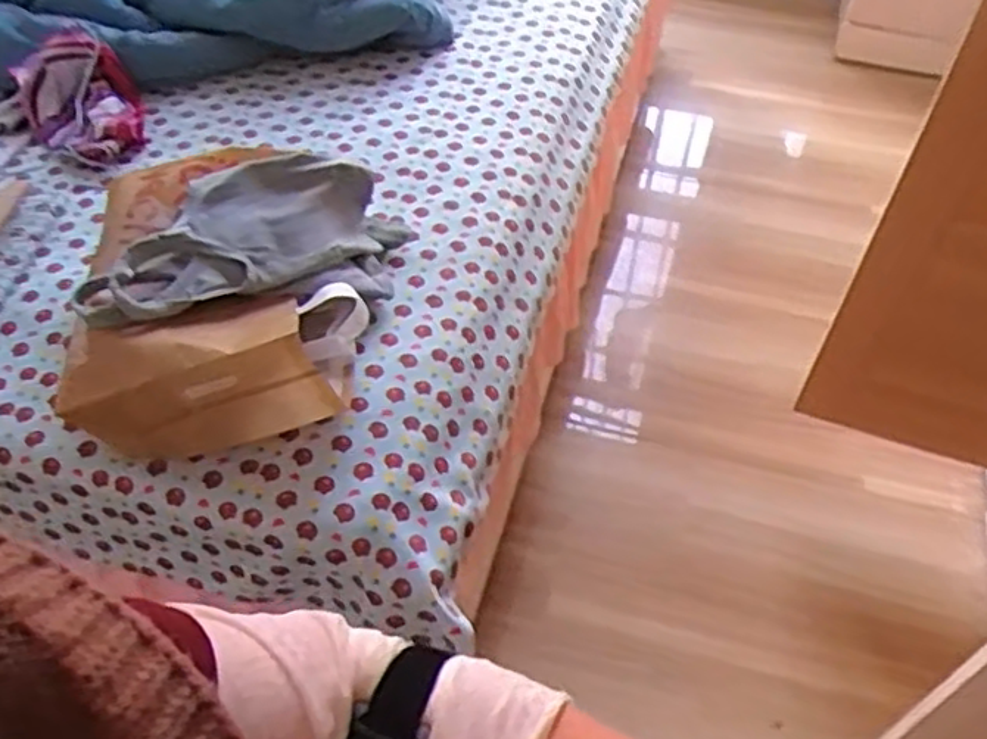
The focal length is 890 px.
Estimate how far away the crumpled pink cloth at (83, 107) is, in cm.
131.8
